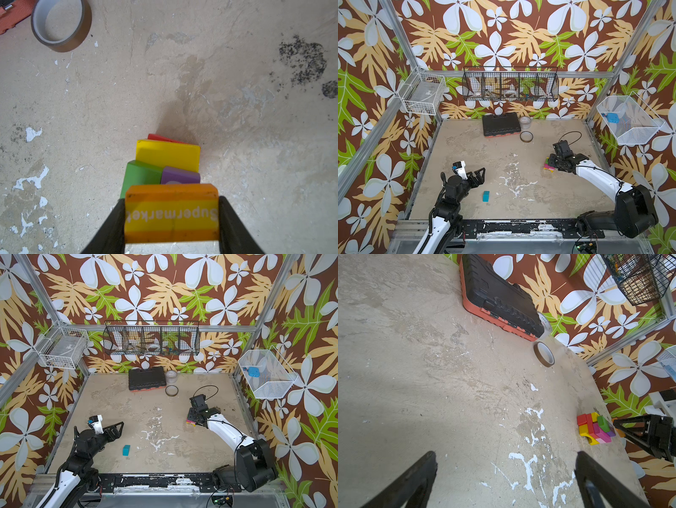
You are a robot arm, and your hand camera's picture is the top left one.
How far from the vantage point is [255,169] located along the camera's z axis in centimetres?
17.0

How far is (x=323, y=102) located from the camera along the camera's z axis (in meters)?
0.16

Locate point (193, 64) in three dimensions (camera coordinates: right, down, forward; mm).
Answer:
(32, -78, 190)

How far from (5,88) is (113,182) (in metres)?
0.24

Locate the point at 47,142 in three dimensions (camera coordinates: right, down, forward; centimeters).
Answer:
(-18.5, 2.2, 21.7)

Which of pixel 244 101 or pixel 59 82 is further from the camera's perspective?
pixel 59 82

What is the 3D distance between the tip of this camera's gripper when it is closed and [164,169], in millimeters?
27

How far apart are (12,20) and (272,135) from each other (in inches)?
16.19

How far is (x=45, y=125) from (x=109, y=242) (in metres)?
0.23

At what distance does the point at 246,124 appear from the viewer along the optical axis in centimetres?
17.5

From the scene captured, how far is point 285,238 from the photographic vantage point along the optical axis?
0.531 feet

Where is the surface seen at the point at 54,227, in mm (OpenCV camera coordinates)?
(-166, 135, 206)

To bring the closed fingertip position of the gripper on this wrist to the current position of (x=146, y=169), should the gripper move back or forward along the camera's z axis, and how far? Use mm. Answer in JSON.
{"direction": "forward", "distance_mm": 21}

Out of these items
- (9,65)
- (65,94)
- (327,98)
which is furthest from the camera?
(9,65)

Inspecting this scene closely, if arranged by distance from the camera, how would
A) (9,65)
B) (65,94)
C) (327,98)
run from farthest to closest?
(9,65), (65,94), (327,98)

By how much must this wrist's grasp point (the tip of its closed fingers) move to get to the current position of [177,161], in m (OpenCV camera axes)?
(0.009, -0.022, 0.032)

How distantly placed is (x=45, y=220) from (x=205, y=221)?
25.6 cm

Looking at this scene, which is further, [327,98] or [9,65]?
[9,65]

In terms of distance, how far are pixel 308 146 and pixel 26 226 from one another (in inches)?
15.55

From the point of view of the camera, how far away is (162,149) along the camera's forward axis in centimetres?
12.9

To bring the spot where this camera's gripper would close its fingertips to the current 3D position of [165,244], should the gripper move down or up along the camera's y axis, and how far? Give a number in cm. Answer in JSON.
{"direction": "down", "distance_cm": 8.9}

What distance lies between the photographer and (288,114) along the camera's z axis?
0.553 feet

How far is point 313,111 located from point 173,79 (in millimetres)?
168

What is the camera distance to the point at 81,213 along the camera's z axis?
0.20 meters

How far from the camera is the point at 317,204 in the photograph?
0.16 meters

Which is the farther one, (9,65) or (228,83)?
(9,65)

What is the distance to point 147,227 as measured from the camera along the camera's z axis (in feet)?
0.24
